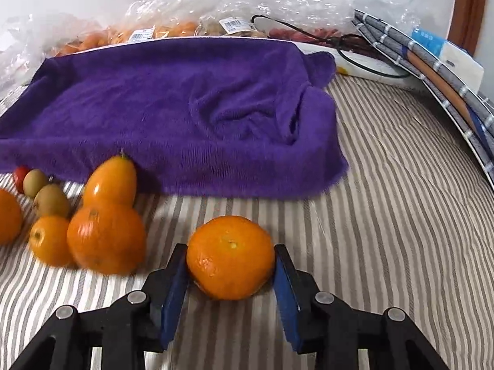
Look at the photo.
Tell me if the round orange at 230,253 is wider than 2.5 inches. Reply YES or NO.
NO

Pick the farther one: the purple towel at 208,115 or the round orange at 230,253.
the purple towel

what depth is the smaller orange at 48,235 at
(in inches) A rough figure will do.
around 4 inches

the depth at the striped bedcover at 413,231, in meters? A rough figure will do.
around 0.13 meters

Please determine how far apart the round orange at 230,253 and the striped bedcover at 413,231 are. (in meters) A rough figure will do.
around 0.13 meters

